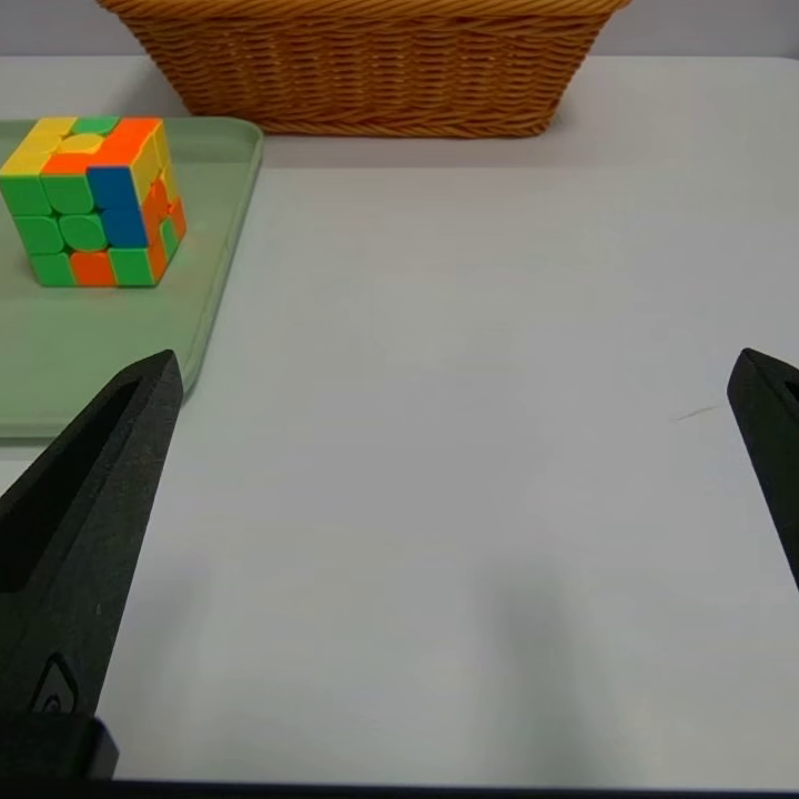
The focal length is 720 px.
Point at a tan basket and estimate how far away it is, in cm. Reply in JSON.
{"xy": [337, 68], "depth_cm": 41.0}
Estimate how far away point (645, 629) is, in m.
0.204
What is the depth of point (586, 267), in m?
0.341
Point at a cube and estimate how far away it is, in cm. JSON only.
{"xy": [87, 179], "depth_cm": 28.8}
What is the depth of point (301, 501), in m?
0.239
